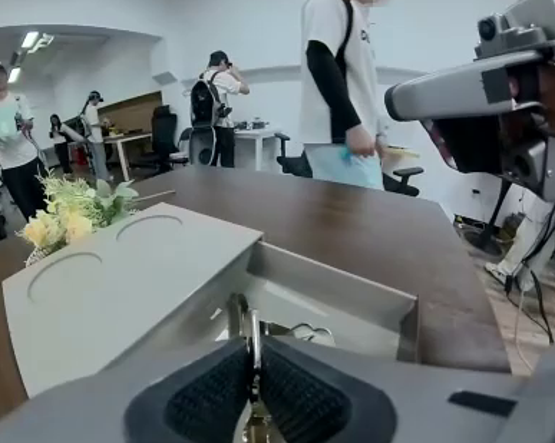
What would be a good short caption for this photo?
Gripper reaching into a grey box on a table
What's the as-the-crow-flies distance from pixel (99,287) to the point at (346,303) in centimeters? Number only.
22.7
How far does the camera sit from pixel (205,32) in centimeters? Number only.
206.8
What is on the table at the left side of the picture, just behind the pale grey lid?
A bunch of yellow and white flowers with greenery
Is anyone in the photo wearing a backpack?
Yes, a person in the background has a black backpack on.
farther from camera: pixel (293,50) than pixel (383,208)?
yes
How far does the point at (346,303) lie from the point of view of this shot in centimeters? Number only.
20.5
